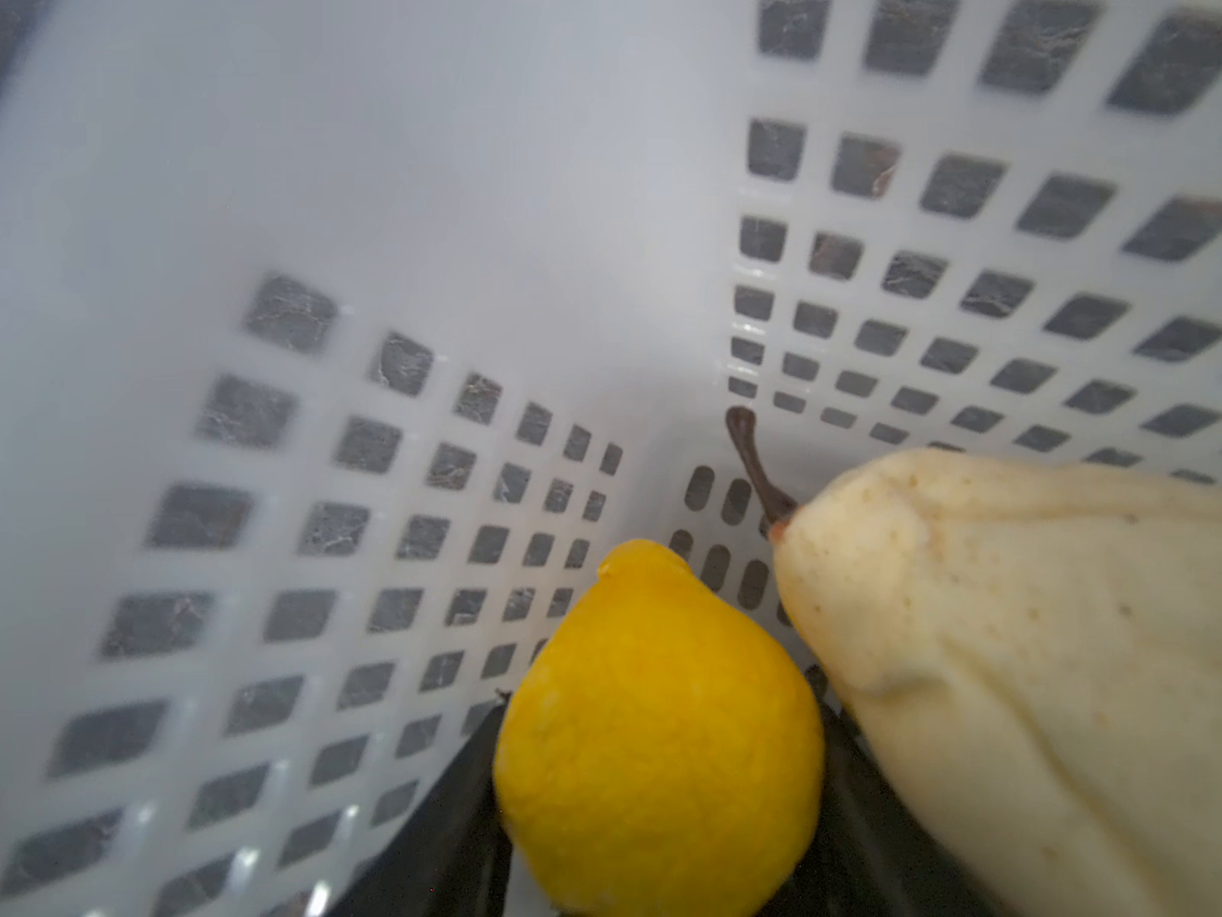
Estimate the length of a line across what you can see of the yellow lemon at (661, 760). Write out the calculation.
Actual size ≈ 4.4 cm
Edges: (528, 670), (800, 855)
Size in pixels = √((800 - 528)² + (855 - 670)²) = 329 px
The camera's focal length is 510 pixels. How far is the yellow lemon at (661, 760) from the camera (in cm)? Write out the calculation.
Depth = focal length × actual size / size in pixels = 510 × 4.4 / 329 = 6.8 cm
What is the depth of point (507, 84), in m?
0.055
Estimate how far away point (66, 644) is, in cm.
4.7
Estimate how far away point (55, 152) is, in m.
0.040
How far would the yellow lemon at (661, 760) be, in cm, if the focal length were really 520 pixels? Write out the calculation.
Depth = focal length × actual size / size in pixels = 520 × 4.4 / 329 = 7.0 cm
